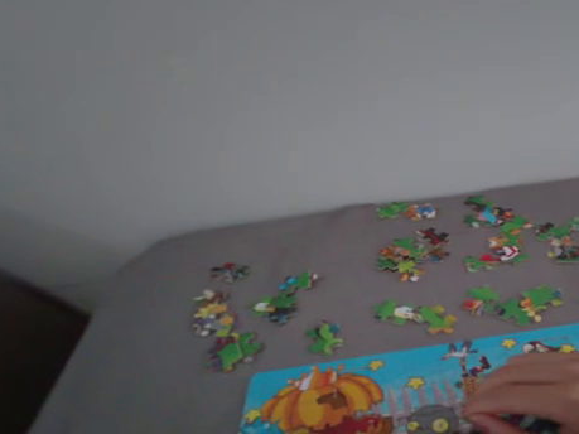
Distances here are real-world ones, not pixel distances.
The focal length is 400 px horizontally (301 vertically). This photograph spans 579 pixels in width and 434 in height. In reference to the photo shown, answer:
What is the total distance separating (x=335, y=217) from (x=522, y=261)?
0.226m

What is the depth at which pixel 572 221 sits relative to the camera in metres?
0.361

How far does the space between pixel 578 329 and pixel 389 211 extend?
0.884ft

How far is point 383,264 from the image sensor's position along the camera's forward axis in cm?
39.4

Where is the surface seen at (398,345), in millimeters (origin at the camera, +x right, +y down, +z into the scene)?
(81, 138, 309)

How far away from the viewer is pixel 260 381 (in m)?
0.325

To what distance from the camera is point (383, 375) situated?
0.289 m

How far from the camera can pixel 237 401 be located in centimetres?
31.7

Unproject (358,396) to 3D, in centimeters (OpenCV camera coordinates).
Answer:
(4.4, 17.4, 28.0)

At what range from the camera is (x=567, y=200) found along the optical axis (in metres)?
0.388

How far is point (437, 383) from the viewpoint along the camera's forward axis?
0.865ft

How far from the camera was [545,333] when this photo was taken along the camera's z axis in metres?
0.266

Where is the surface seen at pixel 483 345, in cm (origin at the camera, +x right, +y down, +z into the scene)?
(14.3, 13.3, 27.8)

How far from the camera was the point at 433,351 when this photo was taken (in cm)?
29.2
